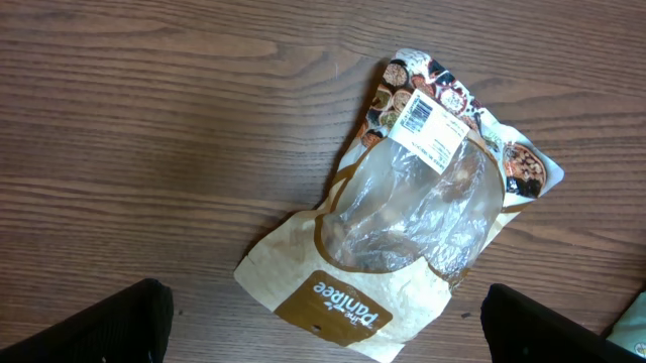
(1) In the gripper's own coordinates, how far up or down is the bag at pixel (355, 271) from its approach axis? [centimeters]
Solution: Move 8.0 centimeters down.
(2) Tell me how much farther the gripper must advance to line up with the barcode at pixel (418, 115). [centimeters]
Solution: About 14.4 centimeters.
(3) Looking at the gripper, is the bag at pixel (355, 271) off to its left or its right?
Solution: Easy: right.
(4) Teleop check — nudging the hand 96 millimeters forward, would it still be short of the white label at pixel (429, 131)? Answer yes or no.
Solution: yes
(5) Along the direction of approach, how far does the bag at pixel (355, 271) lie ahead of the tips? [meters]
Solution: Around 0.102 meters forward.
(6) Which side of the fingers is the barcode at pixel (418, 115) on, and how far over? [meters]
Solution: I'd say 0.062 meters to the right.
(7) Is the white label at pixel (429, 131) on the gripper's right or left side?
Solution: Right, that's it.
